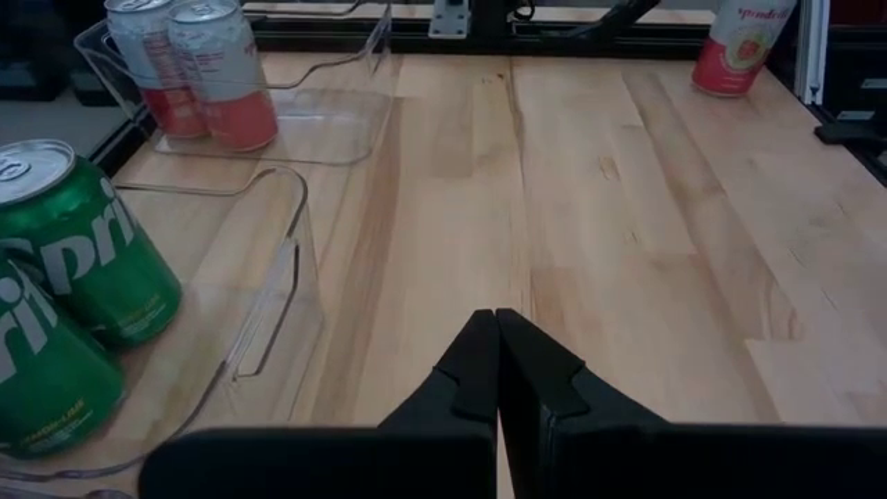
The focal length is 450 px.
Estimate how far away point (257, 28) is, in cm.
62.6
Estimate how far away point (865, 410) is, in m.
0.27
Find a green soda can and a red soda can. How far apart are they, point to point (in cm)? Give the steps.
Green soda can: at (60, 373), depth ≈ 22.9 cm
Red soda can: at (750, 22), depth ≈ 44.9 cm
Difference across the image ≈ 58.7 cm
Depth difference = 44.9 - 22.9 = 22.0 cm
Straight-line distance = √(difference across the image² + depth difference²) = √(58.7² + 22.0²) = 62.7 cm
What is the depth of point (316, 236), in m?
0.37
